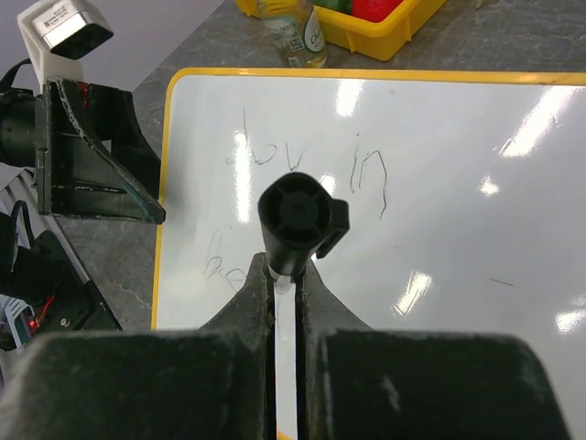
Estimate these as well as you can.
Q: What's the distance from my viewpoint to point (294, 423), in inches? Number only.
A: 10.7
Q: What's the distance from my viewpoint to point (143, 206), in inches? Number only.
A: 11.1
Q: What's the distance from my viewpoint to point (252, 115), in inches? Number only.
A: 10.3
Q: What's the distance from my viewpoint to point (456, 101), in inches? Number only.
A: 7.6
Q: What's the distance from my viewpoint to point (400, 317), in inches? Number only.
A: 8.8
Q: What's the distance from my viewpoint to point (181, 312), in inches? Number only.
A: 12.8
